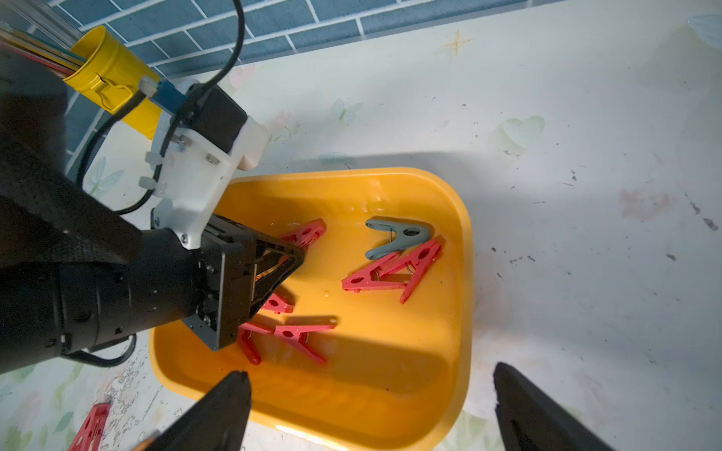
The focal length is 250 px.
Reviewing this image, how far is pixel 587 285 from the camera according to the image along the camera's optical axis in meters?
0.182

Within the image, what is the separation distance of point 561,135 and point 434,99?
0.125m

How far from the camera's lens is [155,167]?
0.505 feet

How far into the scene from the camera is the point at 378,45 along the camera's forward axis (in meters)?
0.340

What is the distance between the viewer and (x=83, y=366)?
1.037ft

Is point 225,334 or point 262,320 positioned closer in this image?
point 225,334

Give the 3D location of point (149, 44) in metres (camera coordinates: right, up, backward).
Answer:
(-0.404, 0.331, -0.475)

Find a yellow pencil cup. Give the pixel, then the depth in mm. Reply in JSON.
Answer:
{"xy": [113, 81], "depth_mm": 351}

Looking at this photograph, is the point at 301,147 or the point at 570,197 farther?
the point at 301,147

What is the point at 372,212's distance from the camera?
0.240m

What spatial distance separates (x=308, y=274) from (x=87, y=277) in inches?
6.15

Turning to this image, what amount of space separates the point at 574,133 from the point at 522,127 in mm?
40

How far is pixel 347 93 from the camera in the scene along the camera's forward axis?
329 millimetres

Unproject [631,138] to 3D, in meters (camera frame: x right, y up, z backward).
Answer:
(0.217, 0.073, -0.206)

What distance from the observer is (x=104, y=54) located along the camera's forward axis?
0.337m

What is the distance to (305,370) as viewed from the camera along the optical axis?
0.730 feet

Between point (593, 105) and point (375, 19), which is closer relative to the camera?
point (593, 105)

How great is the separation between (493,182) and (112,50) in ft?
1.677
